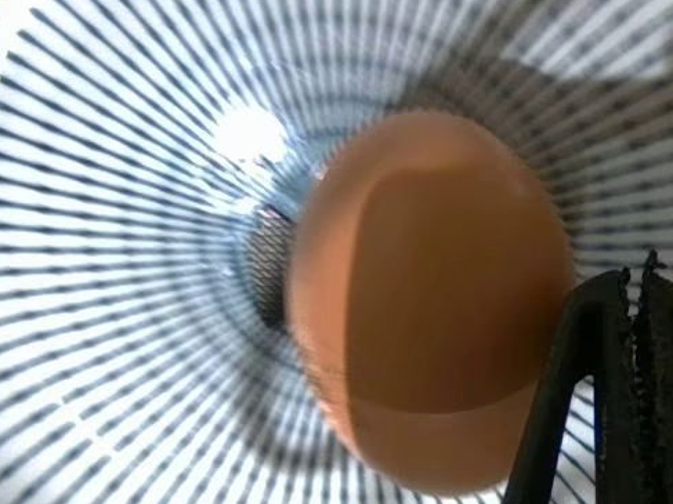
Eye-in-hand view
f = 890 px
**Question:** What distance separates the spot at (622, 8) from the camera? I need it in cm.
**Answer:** about 14.0 cm

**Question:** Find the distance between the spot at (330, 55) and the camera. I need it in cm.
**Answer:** about 15.2 cm

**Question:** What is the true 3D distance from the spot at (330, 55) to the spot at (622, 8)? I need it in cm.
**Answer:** about 4.7 cm

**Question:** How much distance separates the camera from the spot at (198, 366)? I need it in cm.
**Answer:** about 17.0 cm

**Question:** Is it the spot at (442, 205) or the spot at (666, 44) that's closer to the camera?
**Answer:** the spot at (442, 205)

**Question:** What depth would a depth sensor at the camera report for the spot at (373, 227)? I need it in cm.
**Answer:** about 11.6 cm

